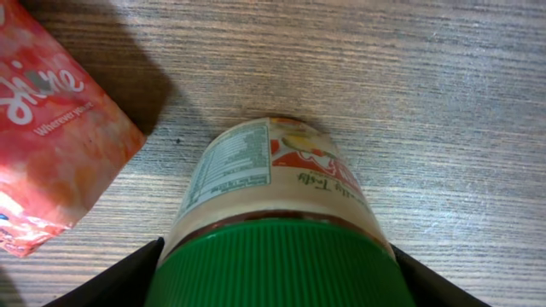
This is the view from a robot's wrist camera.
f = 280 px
Operator: If I'm looking through this camera, how far away is the packet located at (71, 139)?
Robot: About 7.6 cm.
Operator: Which vertical adjustment, up or down in the camera picture, aims the jaws straight at the packet located at (71, 139)?
Robot: Should be up.
Operator: does the round green lid located at (283, 263) fall within 7.1 cm of gripper tips
True or false?
Robot: true
